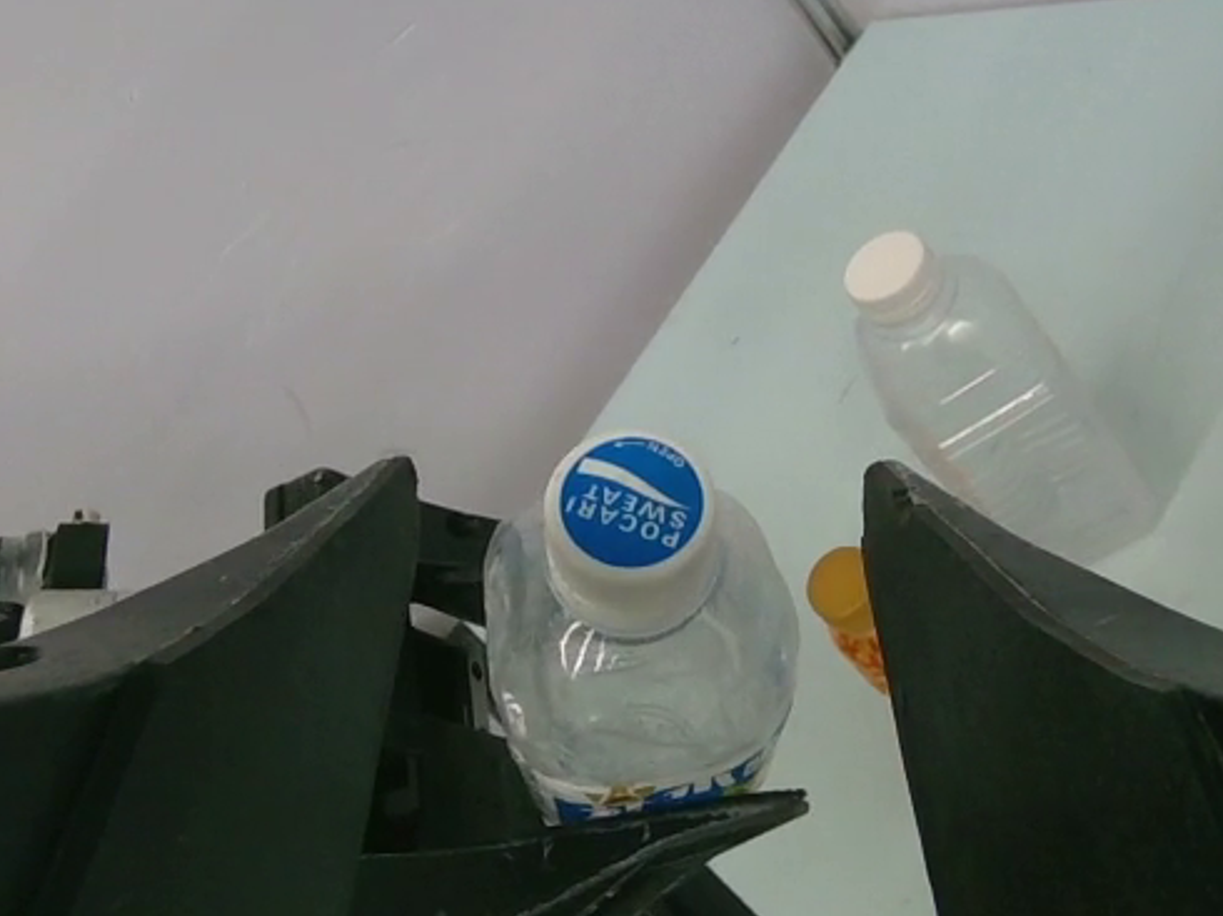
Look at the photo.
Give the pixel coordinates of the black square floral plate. I can't spot any black square floral plate.
Find the blue cap and give the pixel. column 630, row 500
Where in the image do you see a white-capped bottle, and how far from the camera (in centimetres)? column 997, row 405, 43.6 centimetres
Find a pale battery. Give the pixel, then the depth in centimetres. This photo doesn't show any pale battery.
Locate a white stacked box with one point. I can't find the white stacked box in this picture.
